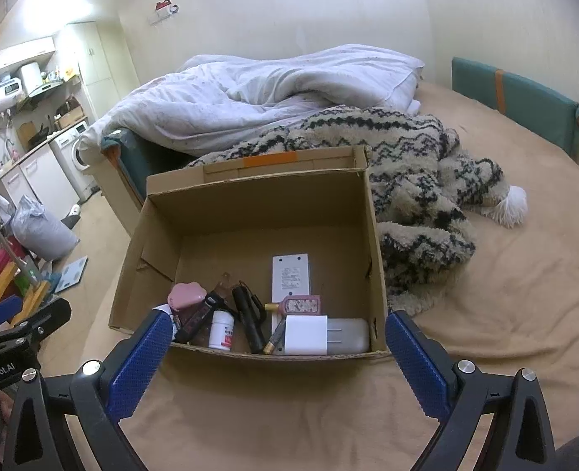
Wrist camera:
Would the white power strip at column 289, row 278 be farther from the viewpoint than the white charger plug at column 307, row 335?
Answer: yep
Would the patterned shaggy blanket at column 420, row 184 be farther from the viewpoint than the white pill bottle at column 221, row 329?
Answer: yep
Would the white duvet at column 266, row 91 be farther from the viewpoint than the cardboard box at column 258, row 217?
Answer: yep
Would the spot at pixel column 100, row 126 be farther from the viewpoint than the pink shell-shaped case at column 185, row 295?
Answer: yep
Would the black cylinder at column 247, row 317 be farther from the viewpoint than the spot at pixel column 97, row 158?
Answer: nope
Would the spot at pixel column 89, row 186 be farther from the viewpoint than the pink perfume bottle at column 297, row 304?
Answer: yep
